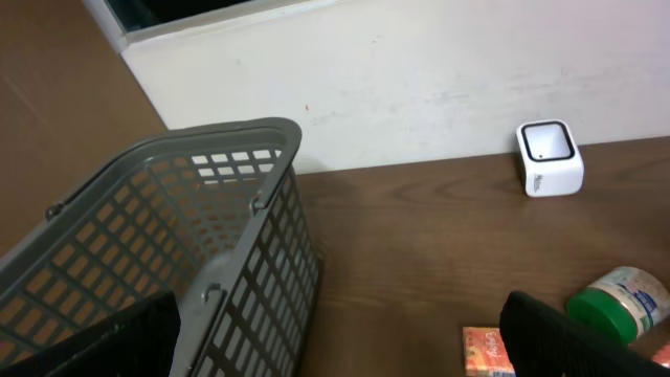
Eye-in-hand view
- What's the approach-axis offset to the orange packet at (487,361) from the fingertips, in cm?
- 20.4 cm
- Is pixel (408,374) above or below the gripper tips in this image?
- below
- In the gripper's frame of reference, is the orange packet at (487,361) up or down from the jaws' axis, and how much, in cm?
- down by 29.5 cm
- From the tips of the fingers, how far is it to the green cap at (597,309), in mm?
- 428 mm
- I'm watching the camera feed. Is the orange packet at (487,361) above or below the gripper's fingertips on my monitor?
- below
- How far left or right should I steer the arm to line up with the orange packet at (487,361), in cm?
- right by 18.1 cm
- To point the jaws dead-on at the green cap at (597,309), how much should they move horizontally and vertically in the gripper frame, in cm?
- right by 29.7 cm, down by 22.1 cm
